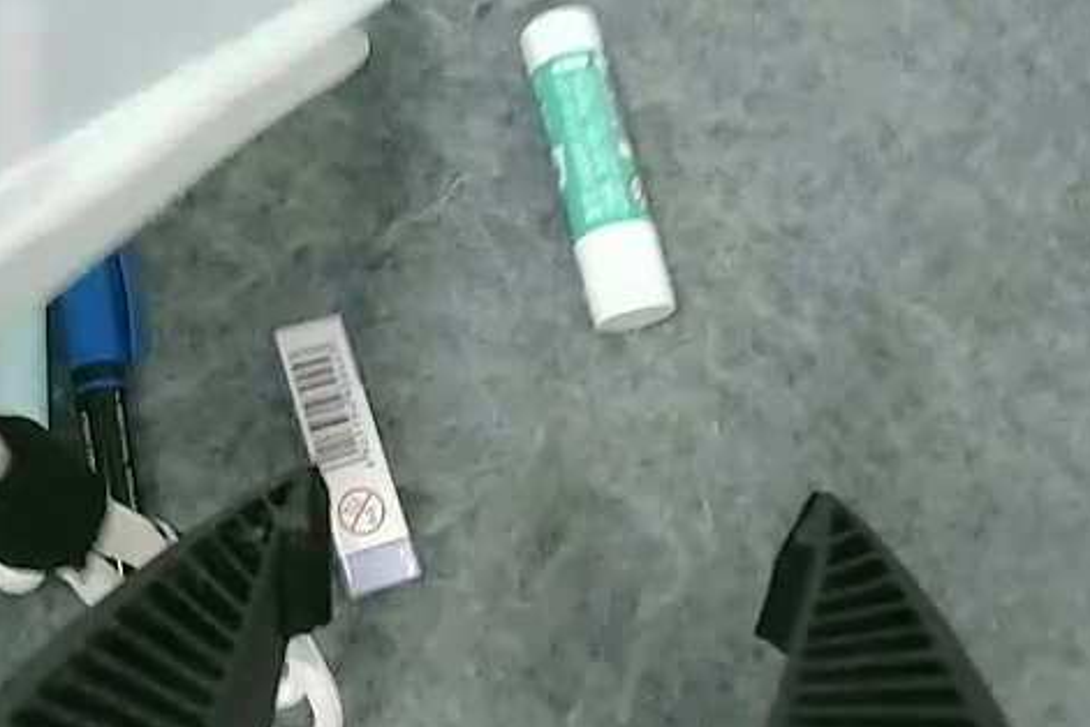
Question: Which half of the photo could be discarded by mistake without losing the small barcoded stick at (x=343, y=454), left or right?
Answer: right

Question: Would the test x > width / 2 evaluate to true for the small barcoded stick at (x=343, y=454)?
Answer: no

Question: Turn the image a quarter turn anticlockwise: which of the small barcoded stick at (x=343, y=454) or the green-and-white glue stick at (x=598, y=167) is then nearer the left-hand edge?
Answer: the green-and-white glue stick

